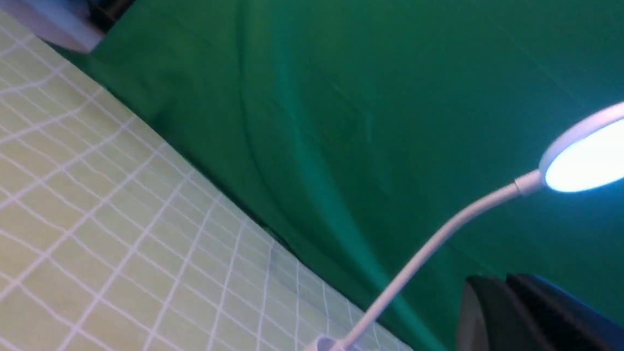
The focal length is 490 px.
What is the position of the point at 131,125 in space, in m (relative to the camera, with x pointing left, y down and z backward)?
(0.226, -0.062, -0.619)

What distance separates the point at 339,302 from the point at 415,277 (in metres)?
0.118

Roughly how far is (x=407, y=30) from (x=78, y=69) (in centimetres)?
41.3

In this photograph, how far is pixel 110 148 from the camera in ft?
1.793

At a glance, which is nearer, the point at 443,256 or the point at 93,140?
the point at 93,140

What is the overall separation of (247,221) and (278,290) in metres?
0.126

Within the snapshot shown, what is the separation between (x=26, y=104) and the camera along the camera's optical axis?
0.494 m

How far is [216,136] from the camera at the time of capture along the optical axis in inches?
25.31

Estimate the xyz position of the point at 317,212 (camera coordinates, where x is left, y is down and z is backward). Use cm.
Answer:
(-0.7, 5.0, -65.2)

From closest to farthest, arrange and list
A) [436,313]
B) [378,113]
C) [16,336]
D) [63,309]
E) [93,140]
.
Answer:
[16,336] < [63,309] < [93,140] < [378,113] < [436,313]

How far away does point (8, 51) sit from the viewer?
553 millimetres

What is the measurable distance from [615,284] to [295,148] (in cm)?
47.7

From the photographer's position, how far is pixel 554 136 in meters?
0.596

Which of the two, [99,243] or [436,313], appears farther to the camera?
[436,313]

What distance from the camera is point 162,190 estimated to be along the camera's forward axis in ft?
1.820

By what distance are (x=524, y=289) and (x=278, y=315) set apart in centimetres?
44.0

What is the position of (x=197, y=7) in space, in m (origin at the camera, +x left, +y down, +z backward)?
(0.138, -0.201, -0.599)

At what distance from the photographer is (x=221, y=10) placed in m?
0.598

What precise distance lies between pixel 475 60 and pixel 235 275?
0.369 meters

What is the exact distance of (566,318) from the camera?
95 mm

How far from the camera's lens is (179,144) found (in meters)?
0.648

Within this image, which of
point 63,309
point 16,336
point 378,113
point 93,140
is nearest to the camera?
point 16,336

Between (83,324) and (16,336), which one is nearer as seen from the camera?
(16,336)
